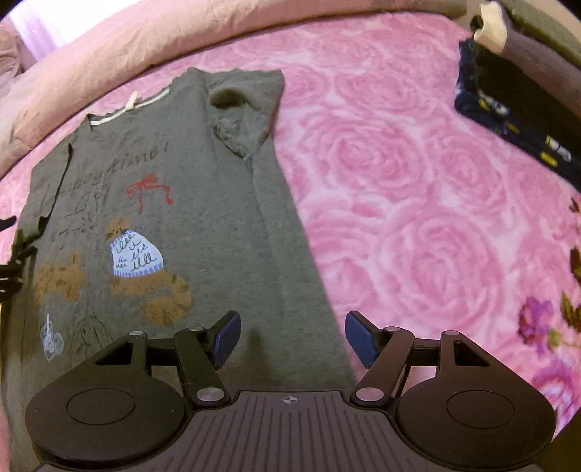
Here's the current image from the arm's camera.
The real-world distance between the spot at column 198, row 147 and the spot at column 443, row 89 is approximately 349 millimetres.
In camera coordinates, the spot at column 184, row 252 has a depth of 227 millimetres.
Depth-wise, of the spot at column 480, row 216 and the spot at column 198, row 147, the nearer is the spot at column 480, row 216.
